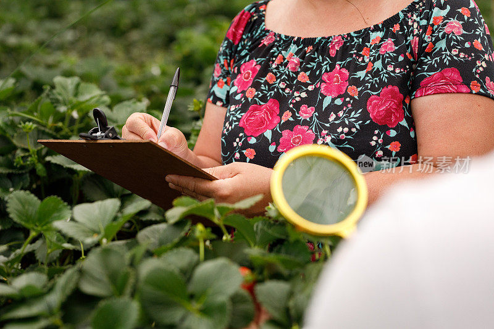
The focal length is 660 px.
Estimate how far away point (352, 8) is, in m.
1.115
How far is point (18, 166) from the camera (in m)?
1.157
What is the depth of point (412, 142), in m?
1.034
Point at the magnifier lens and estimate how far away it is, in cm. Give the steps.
Pixel: (319, 189)
Edge pixels: (286, 170), (353, 208)
Span in the image = √((353 − 286)² + (208 − 170)²) = 77 px
Real span ≈ 8.9 cm
Distance = focal length × real span / span in the image = 660 × 8.9 / 77 = 76.3 cm
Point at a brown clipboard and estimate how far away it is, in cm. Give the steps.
Pixel: (130, 165)
Edge pixels: (37, 141), (215, 179)
Span in the image = √((215 − 37)² + (179 − 141)²) = 182 px
Real span ≈ 24.5 cm
Distance = focal length × real span / span in the image = 660 × 24.5 / 182 = 88.8 cm
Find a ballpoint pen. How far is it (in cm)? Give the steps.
Pixel: (169, 101)
Edge pixels: (158, 139), (179, 67)
Span in the image = √((179 − 158)² + (139 − 67)²) = 75 px
Real span ≈ 11.7 cm
Distance = focal length × real span / span in the image = 660 × 11.7 / 75 = 103.0 cm
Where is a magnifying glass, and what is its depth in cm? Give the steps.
Pixel: (319, 190)
Edge pixels: (278, 160), (359, 218)
Span in the image = √((359 − 278)² + (218 − 160)²) = 100 px
Real span ≈ 11.3 cm
Distance = focal length × real span / span in the image = 660 × 11.3 / 100 = 74.6 cm
